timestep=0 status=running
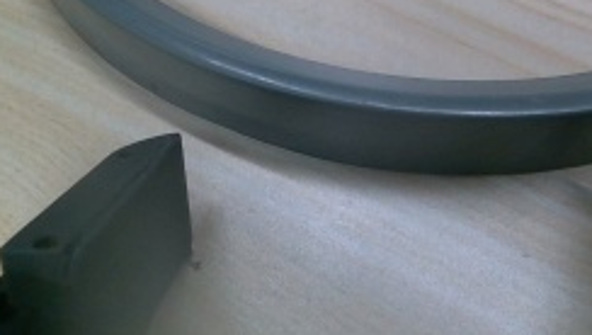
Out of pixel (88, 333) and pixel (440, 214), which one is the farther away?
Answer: My answer is pixel (440, 214).
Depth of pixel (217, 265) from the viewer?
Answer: I'd say 10.4 centimeters.
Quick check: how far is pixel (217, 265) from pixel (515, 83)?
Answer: About 6.7 centimeters.
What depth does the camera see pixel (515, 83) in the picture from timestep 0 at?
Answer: Approximately 9.7 centimeters.
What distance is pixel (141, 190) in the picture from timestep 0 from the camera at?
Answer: About 7.5 centimeters from the camera.
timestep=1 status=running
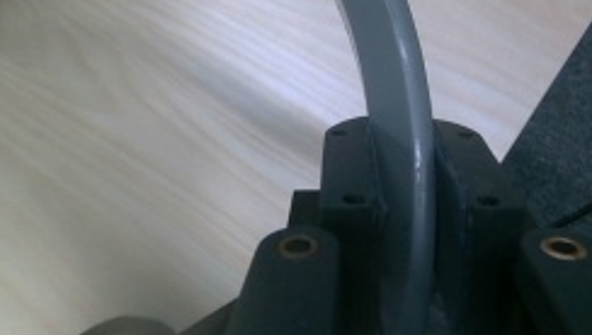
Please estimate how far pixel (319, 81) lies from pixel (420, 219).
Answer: Approximately 20.7 centimeters.
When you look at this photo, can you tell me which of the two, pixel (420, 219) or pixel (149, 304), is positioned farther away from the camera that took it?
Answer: Pixel (149, 304).
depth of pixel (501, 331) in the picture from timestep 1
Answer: Depth: 7.9 centimeters.
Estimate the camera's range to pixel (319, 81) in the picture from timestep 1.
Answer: About 28.9 centimeters from the camera.
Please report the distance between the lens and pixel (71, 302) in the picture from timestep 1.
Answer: I'd say 29.1 centimeters.
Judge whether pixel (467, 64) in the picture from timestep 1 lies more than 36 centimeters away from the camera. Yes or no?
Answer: no
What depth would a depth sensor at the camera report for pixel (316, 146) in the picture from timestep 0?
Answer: It's roughly 10.8 centimeters from the lens.
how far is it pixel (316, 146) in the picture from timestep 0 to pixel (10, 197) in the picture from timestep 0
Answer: I'd say 6.4 centimeters.
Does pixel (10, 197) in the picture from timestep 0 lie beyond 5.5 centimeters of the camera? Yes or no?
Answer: yes
